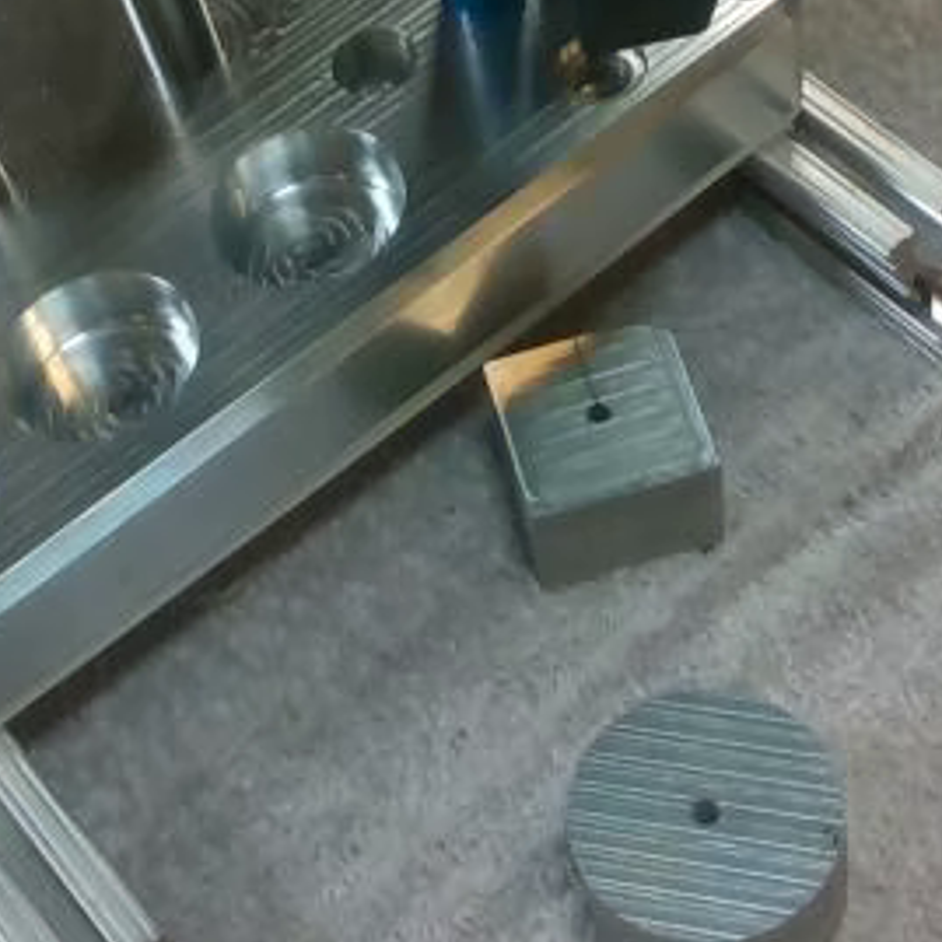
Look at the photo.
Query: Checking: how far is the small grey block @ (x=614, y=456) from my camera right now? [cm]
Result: 42.1 centimeters.
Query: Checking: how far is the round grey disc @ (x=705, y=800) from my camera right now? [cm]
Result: 38.0 centimeters.
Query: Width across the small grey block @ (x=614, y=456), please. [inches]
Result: 1.6 inches.
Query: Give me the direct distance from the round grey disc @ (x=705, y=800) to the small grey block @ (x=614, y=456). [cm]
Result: 7.5 centimeters.
